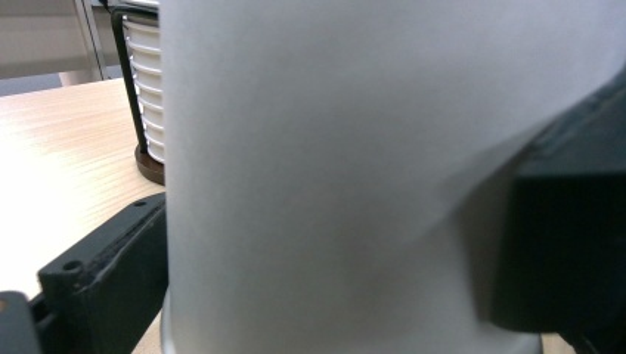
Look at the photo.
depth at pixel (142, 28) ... 0.211 m.
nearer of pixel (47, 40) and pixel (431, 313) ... Pixel (431, 313).
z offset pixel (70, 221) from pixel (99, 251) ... 0.149 m.
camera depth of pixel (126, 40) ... 0.225 m.
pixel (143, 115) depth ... 0.255 m.
